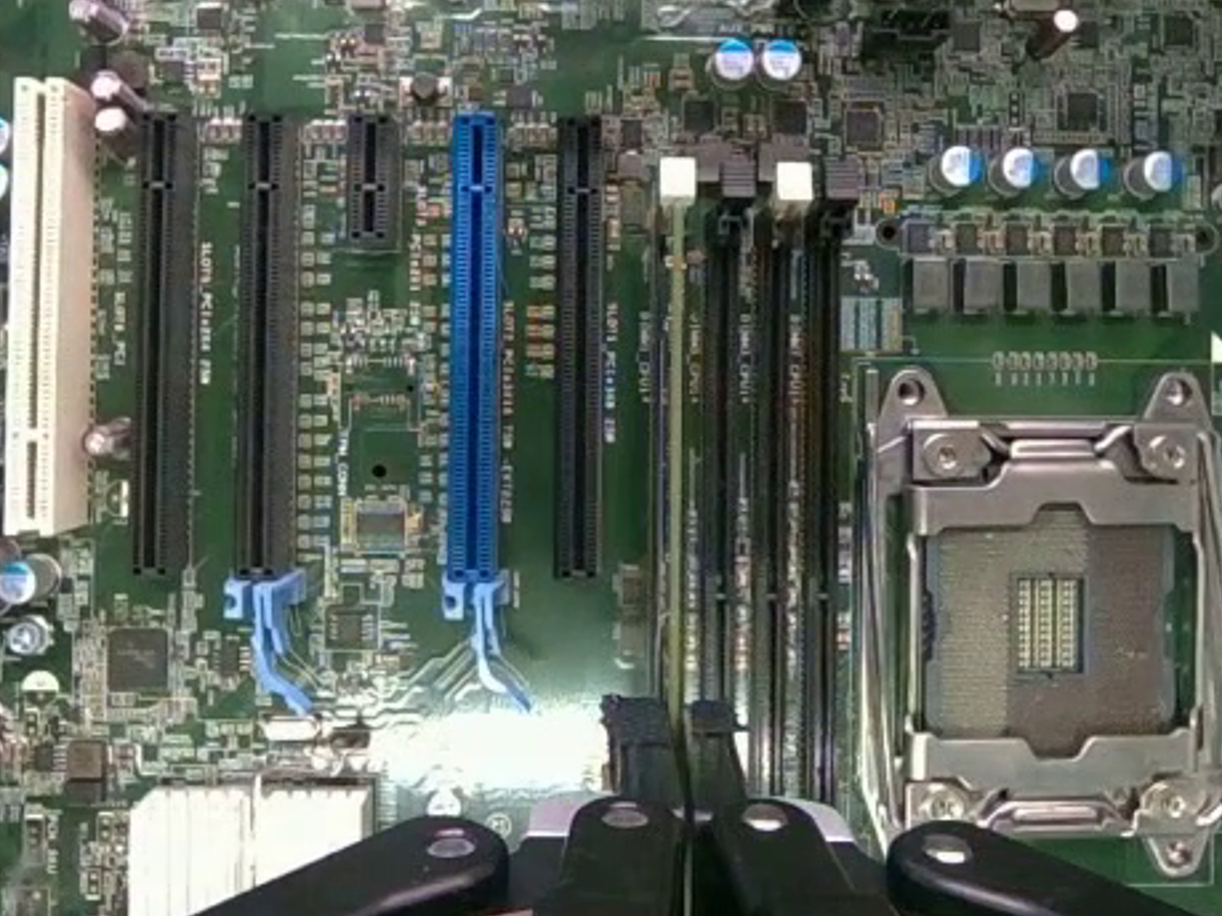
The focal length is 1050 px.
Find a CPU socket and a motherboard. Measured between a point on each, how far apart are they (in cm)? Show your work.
CPU socket: pixel (1052, 648), depth ≈ 21.4 cm
Motherboard: pixel (666, 304), depth ≈ 21.4 cm
Difference across the image ≈ 10.6 cm
Depth difference = 21.4 - 21.4 = 0.0 cm
Total distance = sqrt(difference across the image^2 + depth difference^2) = sqrt(10.6^2 + 0.0^2) = 10.6 cm
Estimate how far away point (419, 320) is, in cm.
21.4
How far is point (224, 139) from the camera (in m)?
0.21
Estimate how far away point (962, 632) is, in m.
0.21
